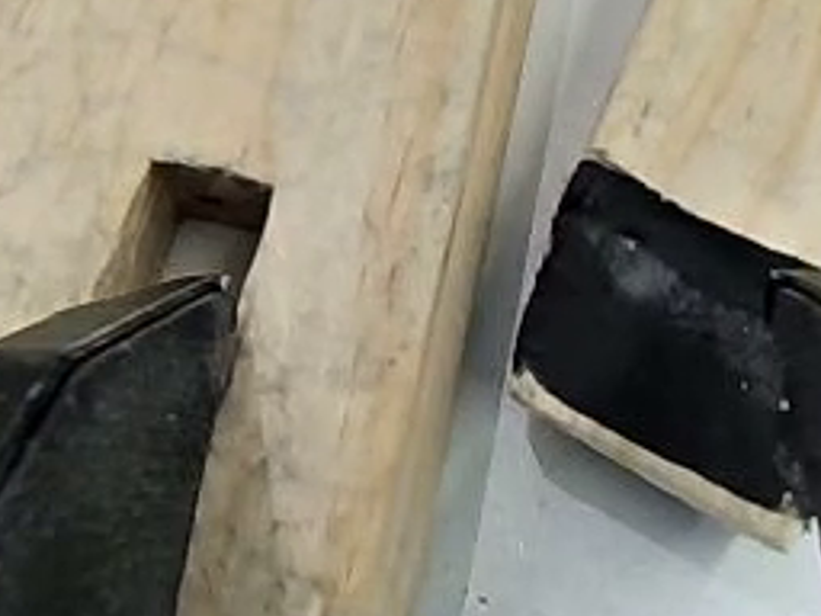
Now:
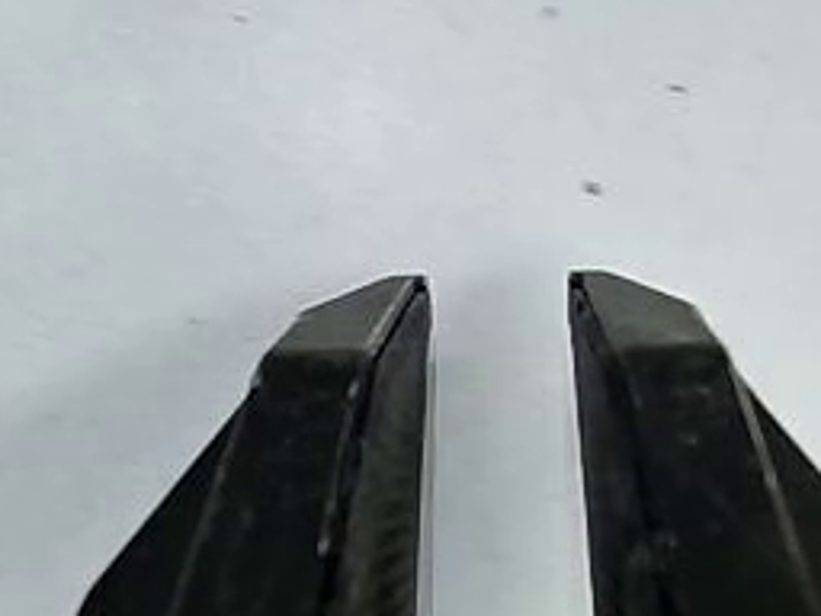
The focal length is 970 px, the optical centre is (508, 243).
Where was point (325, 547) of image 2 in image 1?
on the gripper
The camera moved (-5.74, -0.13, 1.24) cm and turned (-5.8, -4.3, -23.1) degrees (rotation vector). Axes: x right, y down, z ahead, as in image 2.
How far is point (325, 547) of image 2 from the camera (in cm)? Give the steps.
Match in image 1: it moves with the camera, so can't triangulate
Depth ≈ 6.2 cm
